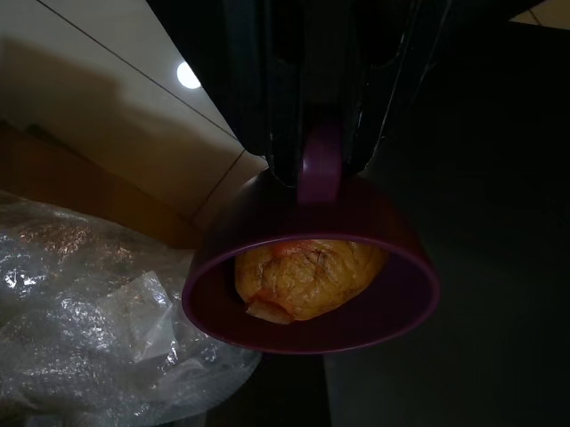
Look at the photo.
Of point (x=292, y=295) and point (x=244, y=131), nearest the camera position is point (x=244, y=131).
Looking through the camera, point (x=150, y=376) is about 59.0 cm away.
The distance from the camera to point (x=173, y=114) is 79.7 cm.
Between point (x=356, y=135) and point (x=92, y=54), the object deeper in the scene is point (x=92, y=54).
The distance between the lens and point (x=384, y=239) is 9.0 cm.
